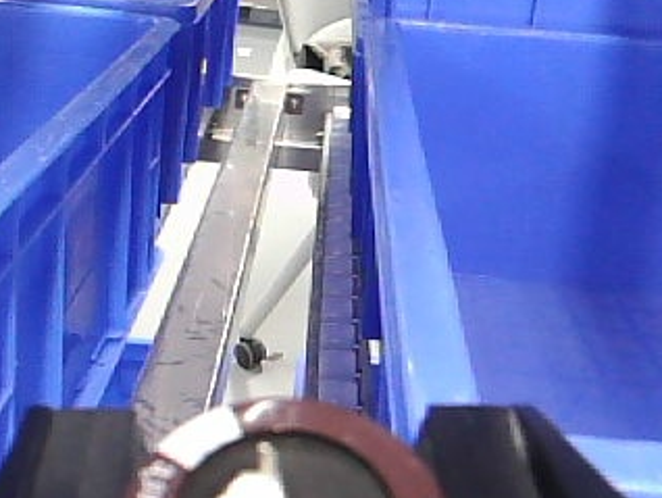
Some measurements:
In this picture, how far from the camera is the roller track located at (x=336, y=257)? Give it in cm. 74.5 cm
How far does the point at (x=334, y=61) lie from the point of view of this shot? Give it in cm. 149.2 cm
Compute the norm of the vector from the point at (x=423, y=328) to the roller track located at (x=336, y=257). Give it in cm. 48.0 cm
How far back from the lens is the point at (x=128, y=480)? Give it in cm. 9.6 cm
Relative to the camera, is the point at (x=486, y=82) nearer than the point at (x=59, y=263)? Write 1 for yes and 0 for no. 0
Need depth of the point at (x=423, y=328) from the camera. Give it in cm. 26.6 cm
